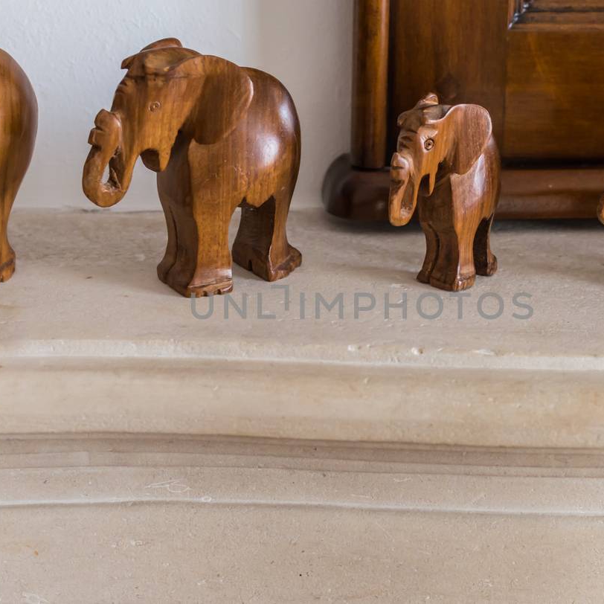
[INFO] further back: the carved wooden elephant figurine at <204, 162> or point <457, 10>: point <457, 10>
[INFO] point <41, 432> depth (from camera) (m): 0.729
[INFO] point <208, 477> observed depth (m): 0.759
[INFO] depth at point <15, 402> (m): 0.722
